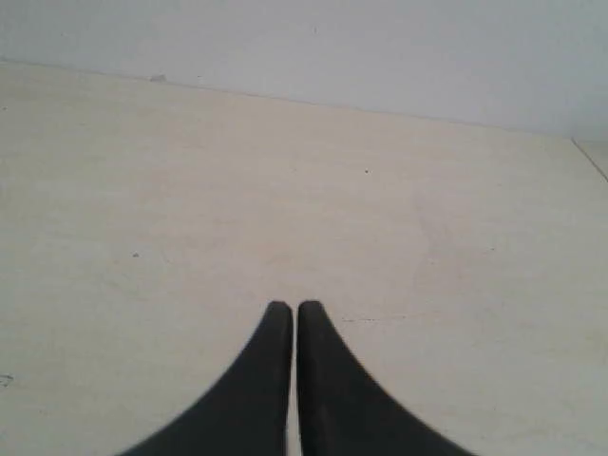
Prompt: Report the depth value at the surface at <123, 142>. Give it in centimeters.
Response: 51.5

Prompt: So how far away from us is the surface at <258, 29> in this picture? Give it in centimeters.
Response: 61.2

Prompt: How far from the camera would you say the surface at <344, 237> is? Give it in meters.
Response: 0.418

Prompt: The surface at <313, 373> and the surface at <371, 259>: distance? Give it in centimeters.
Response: 32.1

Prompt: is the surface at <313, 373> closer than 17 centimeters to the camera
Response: yes

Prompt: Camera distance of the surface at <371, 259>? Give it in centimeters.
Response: 39.8

